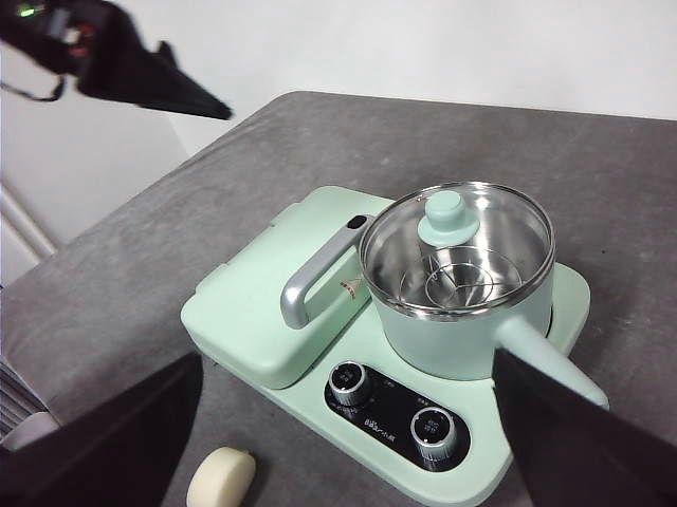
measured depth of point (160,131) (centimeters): 156
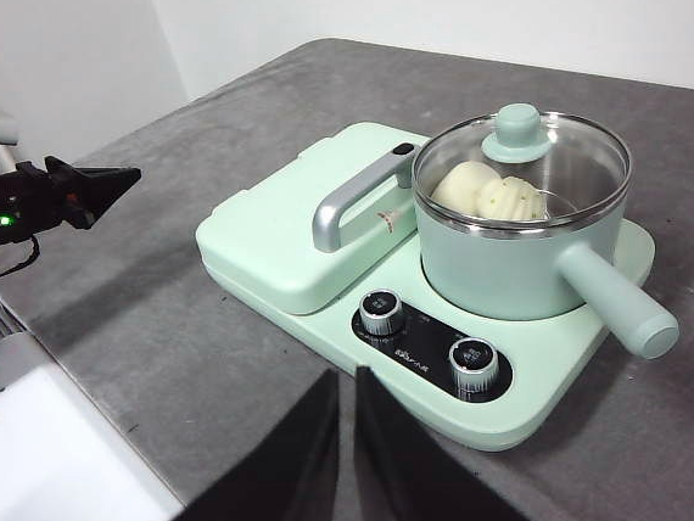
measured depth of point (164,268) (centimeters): 63
